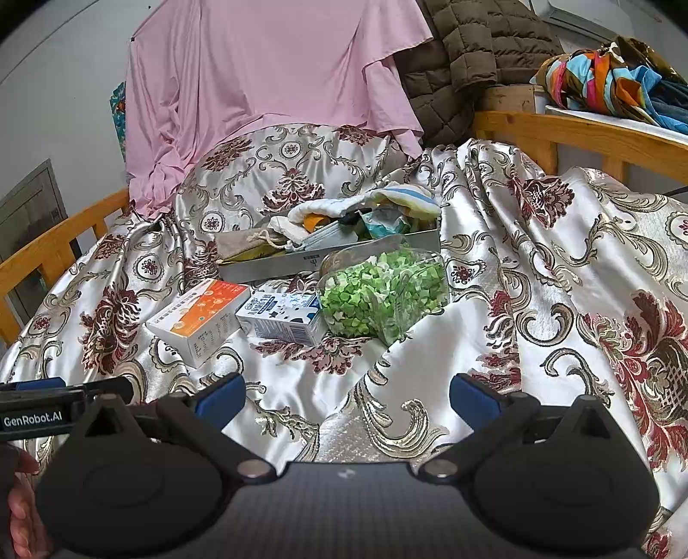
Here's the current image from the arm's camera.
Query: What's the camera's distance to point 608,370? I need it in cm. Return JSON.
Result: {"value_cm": 17.8}
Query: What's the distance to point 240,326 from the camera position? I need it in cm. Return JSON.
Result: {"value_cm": 38.1}
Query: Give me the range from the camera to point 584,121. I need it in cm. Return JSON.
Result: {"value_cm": 36.9}
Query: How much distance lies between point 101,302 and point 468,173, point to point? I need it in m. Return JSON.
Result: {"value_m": 0.653}
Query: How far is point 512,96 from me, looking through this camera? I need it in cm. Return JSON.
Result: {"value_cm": 57.2}
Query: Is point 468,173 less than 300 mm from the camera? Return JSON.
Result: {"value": false}
